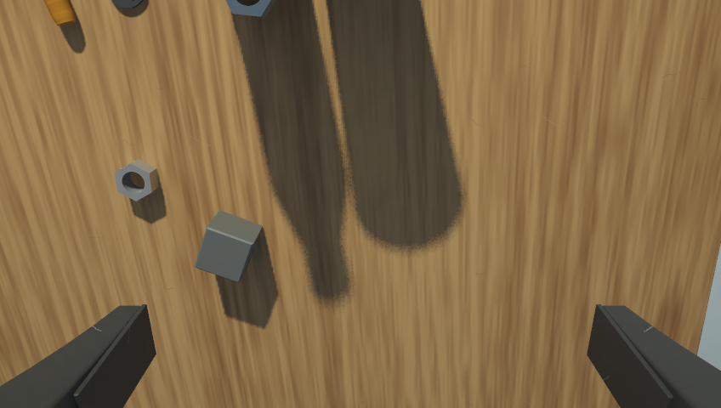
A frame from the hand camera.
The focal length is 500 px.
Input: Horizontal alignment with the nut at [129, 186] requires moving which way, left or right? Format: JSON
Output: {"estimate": "left"}
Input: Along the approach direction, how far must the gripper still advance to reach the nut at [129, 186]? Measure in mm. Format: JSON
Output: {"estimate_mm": 266}
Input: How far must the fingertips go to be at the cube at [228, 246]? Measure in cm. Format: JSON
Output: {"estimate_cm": 28}
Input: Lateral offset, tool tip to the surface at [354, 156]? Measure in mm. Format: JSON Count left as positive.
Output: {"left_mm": 11}
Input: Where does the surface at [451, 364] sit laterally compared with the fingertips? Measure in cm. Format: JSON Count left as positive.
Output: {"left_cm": -7}
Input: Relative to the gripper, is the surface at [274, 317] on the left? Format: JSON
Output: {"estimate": true}
